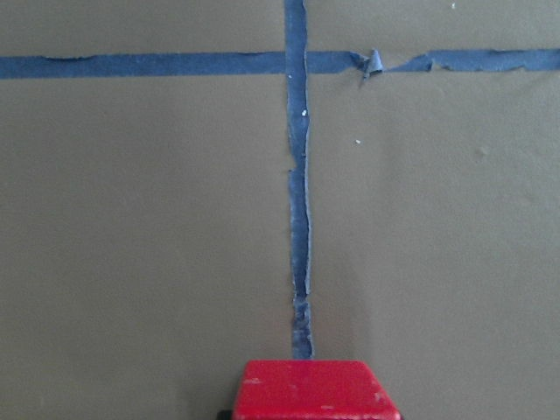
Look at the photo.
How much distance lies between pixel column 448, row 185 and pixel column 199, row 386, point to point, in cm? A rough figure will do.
Approximately 14 cm.
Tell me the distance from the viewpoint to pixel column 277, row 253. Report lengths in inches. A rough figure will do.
Pixel column 277, row 253 sits about 7 in away.
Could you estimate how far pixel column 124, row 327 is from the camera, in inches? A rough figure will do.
Depth: 7 in.
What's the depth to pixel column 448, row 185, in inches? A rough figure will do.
Looks like 7 in.
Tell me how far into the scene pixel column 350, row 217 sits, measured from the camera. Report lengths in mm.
Maybe 180 mm.
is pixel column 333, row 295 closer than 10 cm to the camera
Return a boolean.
false
